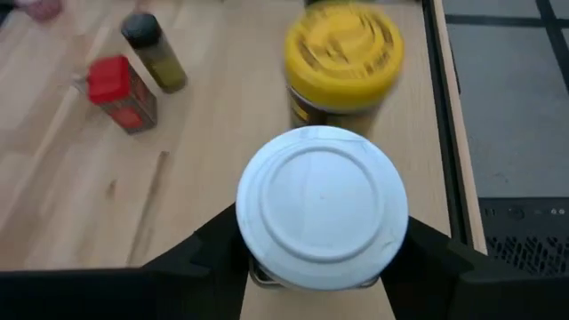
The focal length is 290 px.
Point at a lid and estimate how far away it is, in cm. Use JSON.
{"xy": [323, 217], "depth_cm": 6.9}
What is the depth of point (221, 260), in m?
0.07
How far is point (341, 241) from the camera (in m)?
0.07
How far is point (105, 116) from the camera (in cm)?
41.9
